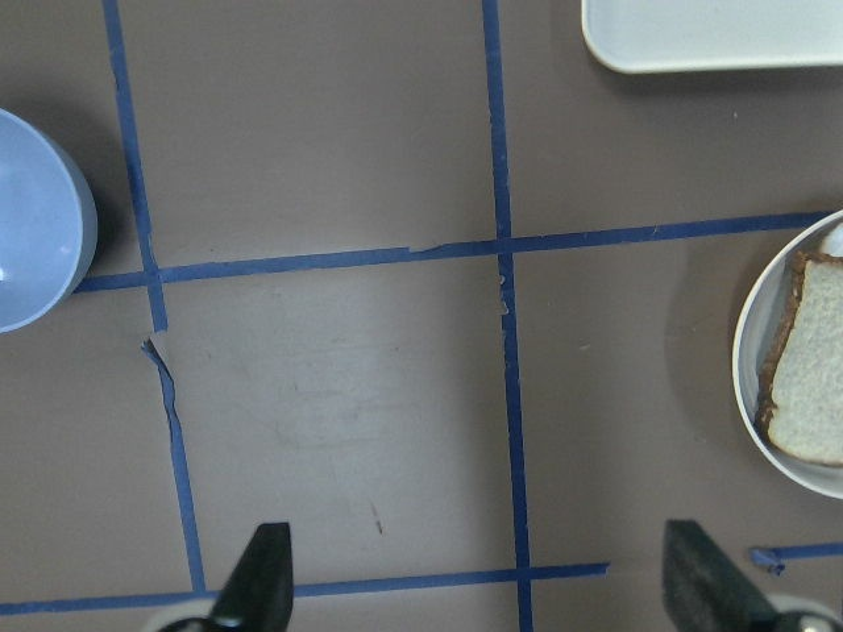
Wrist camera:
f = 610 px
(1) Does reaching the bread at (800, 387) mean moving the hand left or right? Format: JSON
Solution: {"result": "right"}
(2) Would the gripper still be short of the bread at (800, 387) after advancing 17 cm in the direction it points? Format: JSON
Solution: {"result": true}
